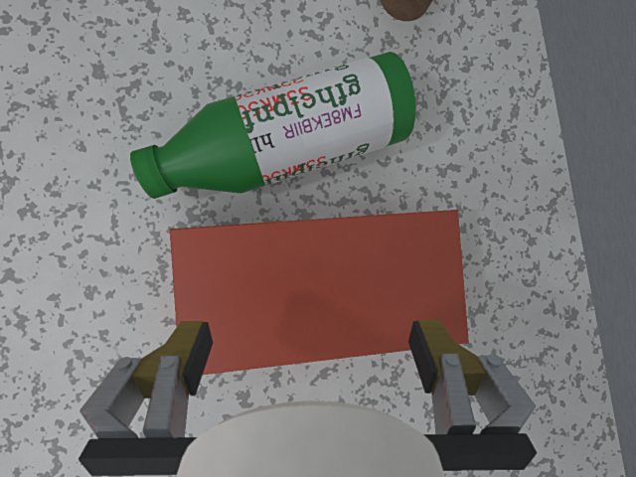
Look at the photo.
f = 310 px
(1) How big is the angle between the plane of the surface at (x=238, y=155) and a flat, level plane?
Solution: 28°
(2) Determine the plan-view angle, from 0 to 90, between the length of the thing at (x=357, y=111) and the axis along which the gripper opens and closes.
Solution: 19°
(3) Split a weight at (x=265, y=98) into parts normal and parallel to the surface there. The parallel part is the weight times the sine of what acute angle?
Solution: 27°
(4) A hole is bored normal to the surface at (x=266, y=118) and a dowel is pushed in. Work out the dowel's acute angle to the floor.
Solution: 89°
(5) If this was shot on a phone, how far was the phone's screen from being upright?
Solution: 84°
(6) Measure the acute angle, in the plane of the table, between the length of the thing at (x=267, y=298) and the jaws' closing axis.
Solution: 4°
